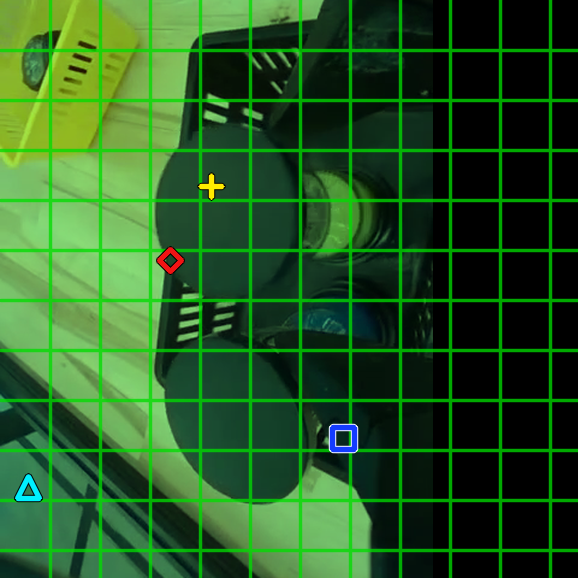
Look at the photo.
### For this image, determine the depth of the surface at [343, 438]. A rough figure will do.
Looks like 7 centimeters.

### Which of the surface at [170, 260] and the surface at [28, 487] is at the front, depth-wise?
That's the surface at [170, 260].

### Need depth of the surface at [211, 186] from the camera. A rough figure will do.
I'd say 10 centimeters.

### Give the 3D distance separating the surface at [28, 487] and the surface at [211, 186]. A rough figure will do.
Roughly 256 centimeters.

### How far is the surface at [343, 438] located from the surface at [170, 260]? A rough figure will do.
That's roughly 7 centimeters.

